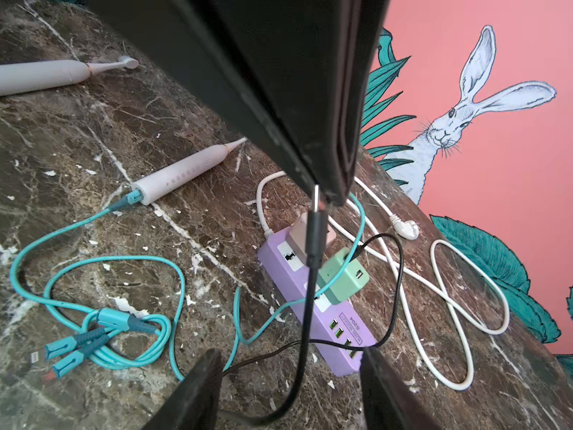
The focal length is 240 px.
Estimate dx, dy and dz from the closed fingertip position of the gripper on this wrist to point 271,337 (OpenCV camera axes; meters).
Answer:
(-0.016, 0.064, 0.149)

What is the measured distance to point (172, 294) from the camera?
225 millimetres

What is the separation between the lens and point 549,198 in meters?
0.428

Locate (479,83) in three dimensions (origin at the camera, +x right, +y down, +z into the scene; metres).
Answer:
(0.355, -0.225, 0.444)

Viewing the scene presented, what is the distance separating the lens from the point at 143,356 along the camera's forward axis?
0.612ft

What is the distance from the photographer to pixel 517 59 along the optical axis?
40.6 cm

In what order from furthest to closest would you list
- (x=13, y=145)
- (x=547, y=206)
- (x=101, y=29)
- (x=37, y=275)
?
(x=547, y=206), (x=101, y=29), (x=13, y=145), (x=37, y=275)

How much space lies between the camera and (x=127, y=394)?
17.4 cm

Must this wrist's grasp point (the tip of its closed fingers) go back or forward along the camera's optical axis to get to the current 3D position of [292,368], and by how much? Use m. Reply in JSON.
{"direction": "forward", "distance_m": 0.141}

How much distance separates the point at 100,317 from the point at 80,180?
14.1cm

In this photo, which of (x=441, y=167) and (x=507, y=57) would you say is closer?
(x=507, y=57)

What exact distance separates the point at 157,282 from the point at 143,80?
0.308 metres

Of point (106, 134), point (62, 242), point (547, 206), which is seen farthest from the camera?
point (547, 206)

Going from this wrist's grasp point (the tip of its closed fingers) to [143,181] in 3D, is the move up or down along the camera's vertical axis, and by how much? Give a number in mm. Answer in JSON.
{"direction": "up", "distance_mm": 85}

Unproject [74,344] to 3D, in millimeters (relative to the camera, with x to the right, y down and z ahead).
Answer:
(-148, 84, 167)

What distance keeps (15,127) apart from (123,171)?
10.1 centimetres

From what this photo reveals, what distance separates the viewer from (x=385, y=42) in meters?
0.518

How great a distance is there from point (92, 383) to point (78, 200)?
0.505 ft

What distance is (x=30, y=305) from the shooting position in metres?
0.179

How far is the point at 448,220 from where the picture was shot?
53.9cm

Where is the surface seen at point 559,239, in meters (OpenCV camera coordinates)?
(0.504, 0.041, 0.435)

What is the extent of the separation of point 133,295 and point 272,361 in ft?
0.457

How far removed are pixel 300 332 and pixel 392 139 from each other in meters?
0.477

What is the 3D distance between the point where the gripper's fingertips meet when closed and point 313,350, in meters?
0.183

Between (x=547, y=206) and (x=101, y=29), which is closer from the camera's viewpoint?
(x=101, y=29)

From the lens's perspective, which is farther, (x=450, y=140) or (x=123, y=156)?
(x=450, y=140)

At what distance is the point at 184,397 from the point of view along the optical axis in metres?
0.066
